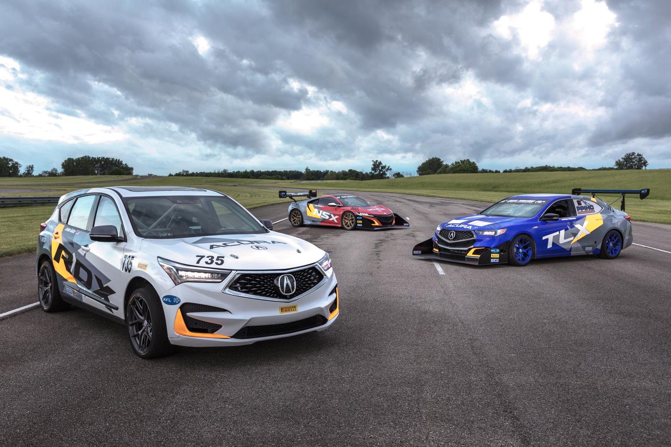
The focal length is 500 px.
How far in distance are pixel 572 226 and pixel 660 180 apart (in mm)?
72589

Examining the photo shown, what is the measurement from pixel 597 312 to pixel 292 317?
4461 mm

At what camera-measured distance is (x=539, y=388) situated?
13.6 ft

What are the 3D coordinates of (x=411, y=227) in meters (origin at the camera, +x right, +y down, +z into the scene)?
(2.99, 0.15, 19.59)

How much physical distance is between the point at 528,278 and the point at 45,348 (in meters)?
7.70

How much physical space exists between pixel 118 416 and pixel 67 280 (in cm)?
313

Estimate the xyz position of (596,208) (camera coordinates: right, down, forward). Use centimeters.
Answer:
(622, -37, 1183)

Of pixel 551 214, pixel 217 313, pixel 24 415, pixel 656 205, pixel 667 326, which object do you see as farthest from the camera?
pixel 656 205

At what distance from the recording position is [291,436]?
334 cm

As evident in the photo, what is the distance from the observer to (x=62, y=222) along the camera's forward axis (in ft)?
22.0

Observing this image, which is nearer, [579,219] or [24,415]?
[24,415]

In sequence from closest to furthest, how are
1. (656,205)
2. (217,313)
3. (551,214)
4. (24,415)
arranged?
(24,415) < (217,313) < (551,214) < (656,205)

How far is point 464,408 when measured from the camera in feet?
12.3

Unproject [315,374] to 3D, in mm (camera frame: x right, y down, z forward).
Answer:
(-178, 1352, 4438)

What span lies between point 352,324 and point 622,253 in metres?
10.0

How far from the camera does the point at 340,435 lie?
11.0ft

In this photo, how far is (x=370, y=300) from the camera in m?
7.40

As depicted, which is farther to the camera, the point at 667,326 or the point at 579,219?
the point at 579,219

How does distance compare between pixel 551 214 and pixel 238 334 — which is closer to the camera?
pixel 238 334

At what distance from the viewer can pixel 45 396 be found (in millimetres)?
4008

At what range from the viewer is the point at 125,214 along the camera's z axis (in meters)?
5.48

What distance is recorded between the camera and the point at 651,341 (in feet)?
17.9

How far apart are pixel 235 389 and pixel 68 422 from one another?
1226mm
